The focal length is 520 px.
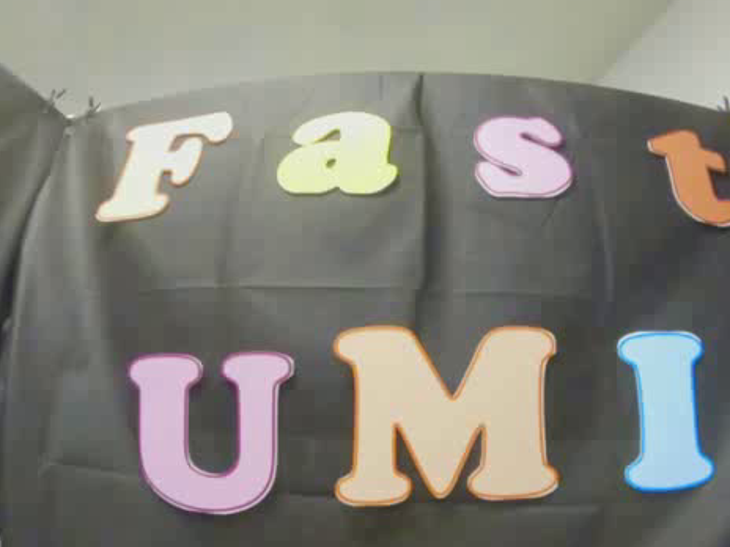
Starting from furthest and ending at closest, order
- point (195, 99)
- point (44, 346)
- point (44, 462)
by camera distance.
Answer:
point (195, 99), point (44, 346), point (44, 462)

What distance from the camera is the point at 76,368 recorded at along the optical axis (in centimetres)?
86.9

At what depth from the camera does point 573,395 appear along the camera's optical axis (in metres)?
0.788

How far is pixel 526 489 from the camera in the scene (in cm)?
72.1

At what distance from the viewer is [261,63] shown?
1.779 m

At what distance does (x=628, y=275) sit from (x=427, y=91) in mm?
643

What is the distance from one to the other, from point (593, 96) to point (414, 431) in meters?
0.985

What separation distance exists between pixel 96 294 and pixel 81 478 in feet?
1.348

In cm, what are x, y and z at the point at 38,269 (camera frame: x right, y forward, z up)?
(-69.1, 95.7, 5.9)

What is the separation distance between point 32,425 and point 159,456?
0.984 feet

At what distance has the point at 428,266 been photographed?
0.922 metres

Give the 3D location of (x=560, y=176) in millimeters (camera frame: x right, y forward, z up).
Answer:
(388, 994, 247)

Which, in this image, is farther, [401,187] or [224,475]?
[401,187]

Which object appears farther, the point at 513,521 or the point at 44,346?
the point at 44,346

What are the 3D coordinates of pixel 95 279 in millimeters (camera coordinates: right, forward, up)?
(-543, 957, 19)

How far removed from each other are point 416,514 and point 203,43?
1.975m

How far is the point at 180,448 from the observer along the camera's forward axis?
0.789m

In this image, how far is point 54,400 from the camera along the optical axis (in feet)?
2.755

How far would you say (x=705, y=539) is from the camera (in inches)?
23.99

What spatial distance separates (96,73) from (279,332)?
163.8cm

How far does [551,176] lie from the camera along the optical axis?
3.269ft

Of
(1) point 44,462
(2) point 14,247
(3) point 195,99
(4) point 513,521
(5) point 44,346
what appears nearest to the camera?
(4) point 513,521

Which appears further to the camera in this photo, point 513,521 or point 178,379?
point 178,379
